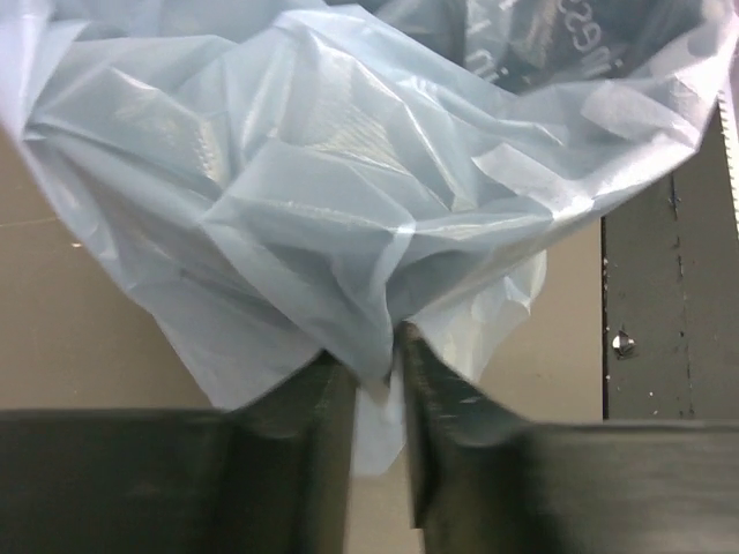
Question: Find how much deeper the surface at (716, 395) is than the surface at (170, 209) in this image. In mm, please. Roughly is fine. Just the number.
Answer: 221

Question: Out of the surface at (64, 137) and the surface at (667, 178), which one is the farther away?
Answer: surface at (667, 178)

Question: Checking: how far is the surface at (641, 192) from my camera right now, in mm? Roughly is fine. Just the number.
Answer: 384

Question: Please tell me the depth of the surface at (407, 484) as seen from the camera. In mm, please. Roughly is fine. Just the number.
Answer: 75

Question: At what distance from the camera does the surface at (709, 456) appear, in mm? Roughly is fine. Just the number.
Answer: 32

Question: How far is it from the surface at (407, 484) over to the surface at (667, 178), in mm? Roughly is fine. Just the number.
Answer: 421

